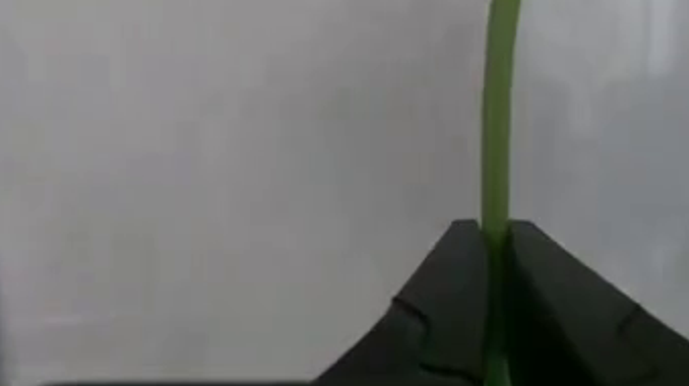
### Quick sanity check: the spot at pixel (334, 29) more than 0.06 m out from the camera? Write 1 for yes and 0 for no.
1

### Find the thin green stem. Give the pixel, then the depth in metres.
(494, 202), 0.149 m

